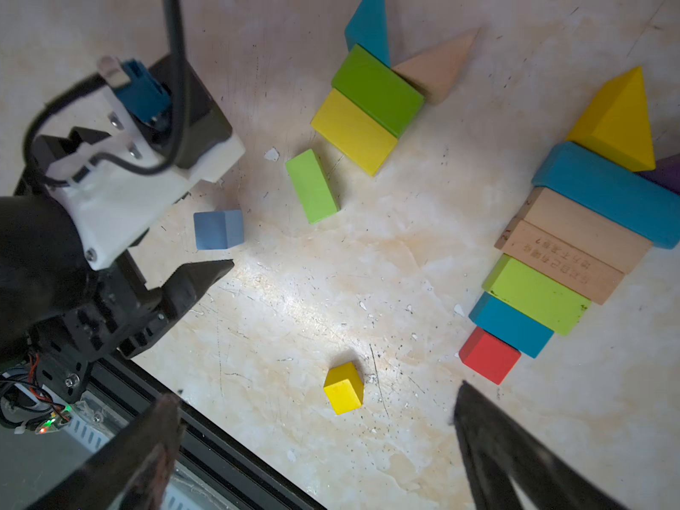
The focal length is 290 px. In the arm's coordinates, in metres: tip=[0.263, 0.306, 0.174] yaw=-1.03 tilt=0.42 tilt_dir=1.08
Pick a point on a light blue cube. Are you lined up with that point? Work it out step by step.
Light blue cube: at (218, 225)
Going straight down, the gripper lands at: (360, 287)
Offset right in the picture ~ -0.116 m
Offset up in the picture ~ 0.050 m
Picture right, in the arm's axes = (cos(yaw), sin(yaw)) = (cos(-1.03), sin(-1.03)) = (0.515, -0.857)
Picture up, in the arm's axes = (-sin(yaw), cos(yaw)) = (0.857, 0.515)
Move = offset right * picture right + offset up * picture up = -0.116 * (0.515, -0.857) + 0.050 * (0.857, 0.515) = (-0.017, 0.125) m
Goal = tip + move = (0.263, 0.306) + (-0.017, 0.125) = (0.246, 0.431) m
Distance to move = sqrt((-0.017)**2 + 0.125**2) = 0.126 m
Lined up (within 0.02 m)? 0.126 >= 0.02, so no
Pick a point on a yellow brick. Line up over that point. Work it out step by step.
Yellow brick: at (342, 383)
Going straight down, the gripper lands at: (360, 287)
Offset right in the picture ~ -0.010 m
Offset up in the picture ~ -0.072 m
Picture right, in the arm's axes = (cos(yaw), sin(yaw)) = (cos(-1.03), sin(-1.03)) = (0.515, -0.857)
Picture up, in the arm's axes = (-sin(yaw), cos(yaw)) = (0.857, 0.515)
Move = offset right * picture right + offset up * picture up = -0.010 * (0.515, -0.857) + (-0.072) * (0.857, 0.515) = (-0.067, -0.029) m
Goal = tip + move = (0.263, 0.306) + (-0.067, -0.029) = (0.196, 0.277) m
Distance to move = sqrt((-0.067)**2 + (-0.029)**2) = 0.073 m
Already lined up (within 0.02 m)? 0.073 >= 0.02, so no
